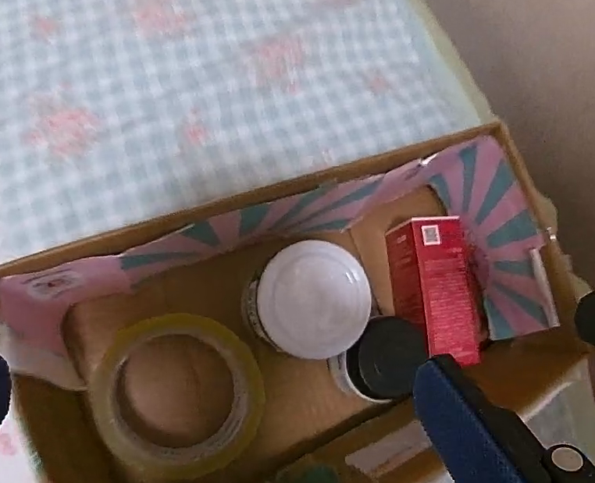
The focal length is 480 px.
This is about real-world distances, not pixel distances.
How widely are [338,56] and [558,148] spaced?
0.35 meters

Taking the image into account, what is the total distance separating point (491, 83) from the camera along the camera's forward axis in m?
0.60

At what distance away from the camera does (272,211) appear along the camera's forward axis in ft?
0.77

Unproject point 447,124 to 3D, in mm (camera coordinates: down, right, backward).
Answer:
(-97, 130, -388)

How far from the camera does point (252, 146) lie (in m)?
0.33

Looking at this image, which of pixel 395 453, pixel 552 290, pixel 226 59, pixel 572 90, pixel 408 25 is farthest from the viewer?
pixel 572 90

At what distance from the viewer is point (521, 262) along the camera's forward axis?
0.971 ft

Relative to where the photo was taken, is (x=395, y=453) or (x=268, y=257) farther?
(x=268, y=257)

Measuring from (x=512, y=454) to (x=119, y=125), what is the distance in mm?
305

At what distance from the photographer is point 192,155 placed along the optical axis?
318mm

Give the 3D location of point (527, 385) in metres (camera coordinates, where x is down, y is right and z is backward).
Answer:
(0.083, 0.136, -0.247)

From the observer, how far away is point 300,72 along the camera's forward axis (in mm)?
358

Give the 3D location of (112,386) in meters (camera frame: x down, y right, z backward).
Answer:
(0.084, -0.103, -0.251)

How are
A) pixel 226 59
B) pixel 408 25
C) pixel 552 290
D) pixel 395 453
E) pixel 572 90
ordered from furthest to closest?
pixel 572 90, pixel 408 25, pixel 226 59, pixel 552 290, pixel 395 453

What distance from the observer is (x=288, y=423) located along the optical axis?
0.946ft

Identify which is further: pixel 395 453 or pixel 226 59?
pixel 226 59

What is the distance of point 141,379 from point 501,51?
0.58m

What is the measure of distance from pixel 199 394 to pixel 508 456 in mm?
232

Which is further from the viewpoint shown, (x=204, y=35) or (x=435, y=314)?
(x=204, y=35)

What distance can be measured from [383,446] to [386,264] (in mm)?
130

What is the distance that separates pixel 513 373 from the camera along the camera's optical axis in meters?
0.27

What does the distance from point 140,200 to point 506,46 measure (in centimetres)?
51.7

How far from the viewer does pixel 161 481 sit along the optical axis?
0.25 metres
